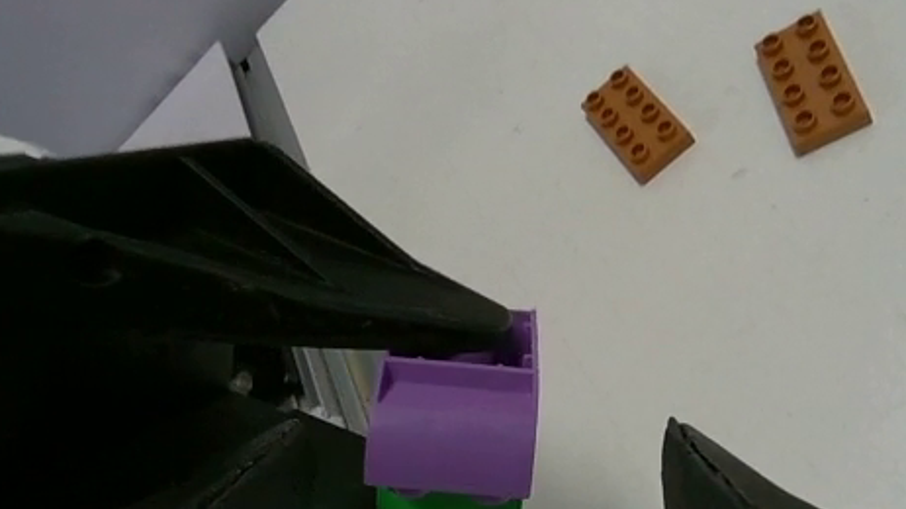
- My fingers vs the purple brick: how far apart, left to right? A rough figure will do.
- About 7 millimetres left.
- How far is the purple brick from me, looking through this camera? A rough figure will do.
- 148 millimetres or so.
